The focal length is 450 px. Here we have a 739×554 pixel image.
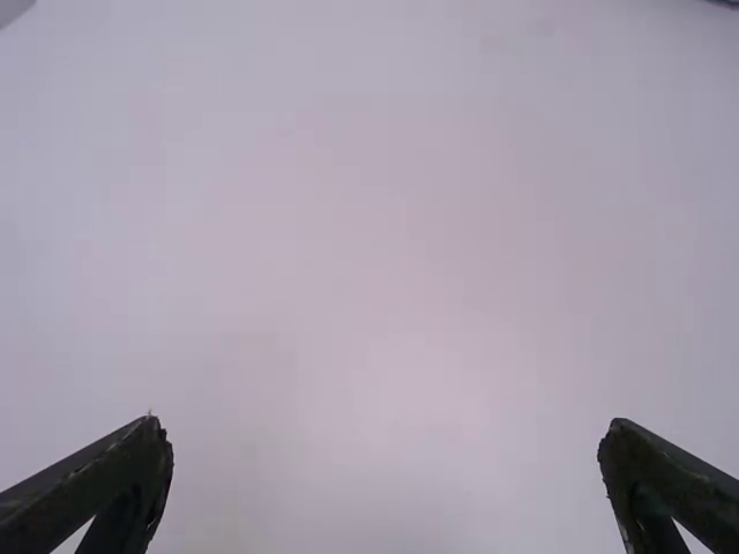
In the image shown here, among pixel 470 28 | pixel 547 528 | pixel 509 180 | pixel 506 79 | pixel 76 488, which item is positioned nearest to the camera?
pixel 76 488

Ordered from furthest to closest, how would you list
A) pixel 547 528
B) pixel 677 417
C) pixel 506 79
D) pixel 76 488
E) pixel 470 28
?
pixel 470 28 → pixel 506 79 → pixel 677 417 → pixel 547 528 → pixel 76 488

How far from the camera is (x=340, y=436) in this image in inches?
7.78

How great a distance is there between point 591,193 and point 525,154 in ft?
0.148

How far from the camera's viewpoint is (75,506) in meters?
0.068

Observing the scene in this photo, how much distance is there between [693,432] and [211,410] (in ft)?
0.716

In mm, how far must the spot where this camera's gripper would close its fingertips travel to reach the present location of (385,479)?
108

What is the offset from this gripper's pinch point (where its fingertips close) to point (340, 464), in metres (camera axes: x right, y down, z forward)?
(-0.017, 0.044, 0.098)

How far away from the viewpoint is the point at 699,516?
0.220 feet

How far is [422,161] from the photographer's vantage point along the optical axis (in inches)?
10.58

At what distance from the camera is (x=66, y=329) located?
0.705ft

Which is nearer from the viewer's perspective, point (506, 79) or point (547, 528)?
point (547, 528)

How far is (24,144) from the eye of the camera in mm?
265

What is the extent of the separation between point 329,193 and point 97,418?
158 millimetres

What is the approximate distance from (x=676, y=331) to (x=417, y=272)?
13.4cm

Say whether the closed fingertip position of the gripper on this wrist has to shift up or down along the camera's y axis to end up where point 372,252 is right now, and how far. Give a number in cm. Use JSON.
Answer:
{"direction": "up", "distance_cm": 5.0}

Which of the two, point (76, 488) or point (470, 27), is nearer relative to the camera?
point (76, 488)

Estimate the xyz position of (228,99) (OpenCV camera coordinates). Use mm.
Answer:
(-97, -116, 286)

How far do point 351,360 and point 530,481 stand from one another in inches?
3.71

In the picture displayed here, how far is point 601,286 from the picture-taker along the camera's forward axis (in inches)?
9.26

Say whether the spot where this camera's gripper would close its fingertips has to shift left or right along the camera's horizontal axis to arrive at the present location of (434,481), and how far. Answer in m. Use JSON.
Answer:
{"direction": "right", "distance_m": 0.023}

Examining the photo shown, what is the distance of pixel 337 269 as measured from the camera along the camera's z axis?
0.234 m

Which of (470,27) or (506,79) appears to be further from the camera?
(470,27)

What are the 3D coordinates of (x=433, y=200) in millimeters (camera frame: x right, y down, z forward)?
(31, -46, 256)

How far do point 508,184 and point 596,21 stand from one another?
0.595ft

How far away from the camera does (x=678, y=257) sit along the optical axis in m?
0.245

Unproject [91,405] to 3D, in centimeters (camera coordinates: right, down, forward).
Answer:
(-12.9, 5.6, 20.0)
